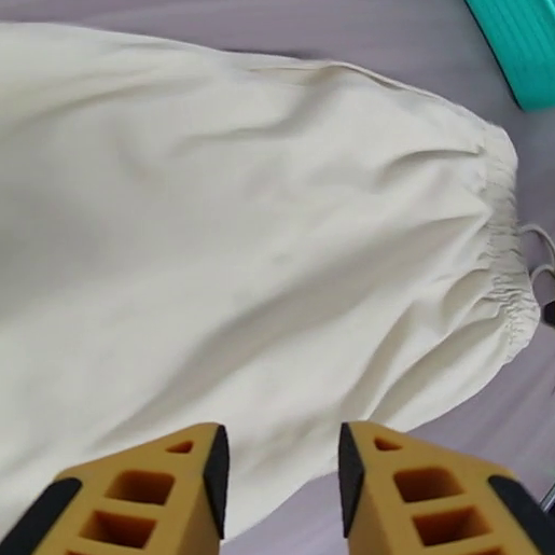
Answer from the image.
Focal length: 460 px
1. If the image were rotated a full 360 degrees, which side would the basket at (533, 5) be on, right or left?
right
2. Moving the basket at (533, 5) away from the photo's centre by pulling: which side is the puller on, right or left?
right
